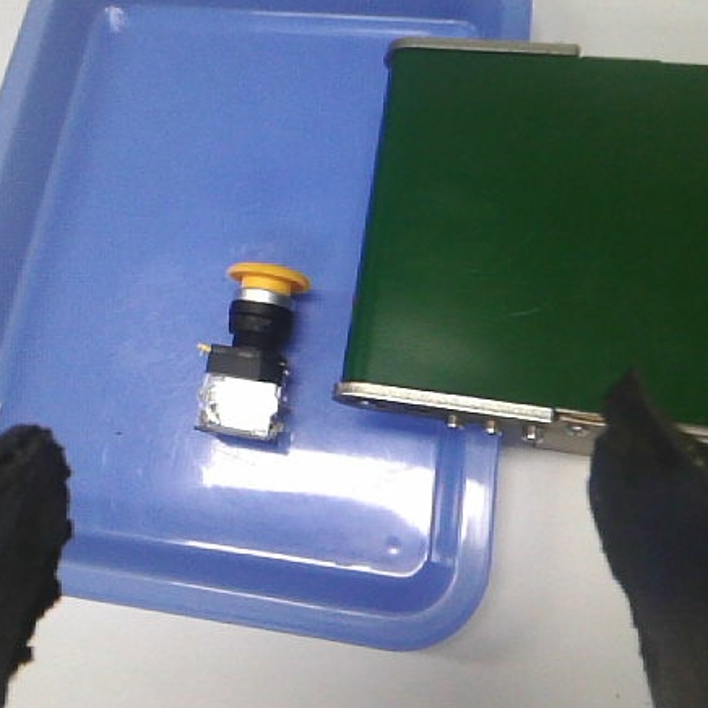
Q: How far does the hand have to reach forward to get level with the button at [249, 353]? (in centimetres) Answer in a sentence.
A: The gripper's remaining advance to be level with the button at [249, 353] is 21.6 cm.
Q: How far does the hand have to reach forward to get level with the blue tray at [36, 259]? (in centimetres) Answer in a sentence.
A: The gripper's remaining advance to be level with the blue tray at [36, 259] is 28.5 cm.
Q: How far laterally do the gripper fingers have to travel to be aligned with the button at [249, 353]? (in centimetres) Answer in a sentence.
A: Measured sideways from the fingers, the position of the button at [249, 353] is 3.0 cm left.
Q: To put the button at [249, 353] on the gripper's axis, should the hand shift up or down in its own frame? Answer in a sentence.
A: To aim directly at the button at [249, 353], the end effector must shift, in its own frame, down.
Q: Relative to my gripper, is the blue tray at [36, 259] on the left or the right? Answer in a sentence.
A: Relative to the gripper, the blue tray at [36, 259] is on the left.
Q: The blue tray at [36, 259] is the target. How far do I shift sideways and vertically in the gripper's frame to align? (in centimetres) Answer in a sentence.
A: The sideways and vertical offset from the gripper's axis to the blue tray at [36, 259] is 14.0 cm left and 5.3 cm down.
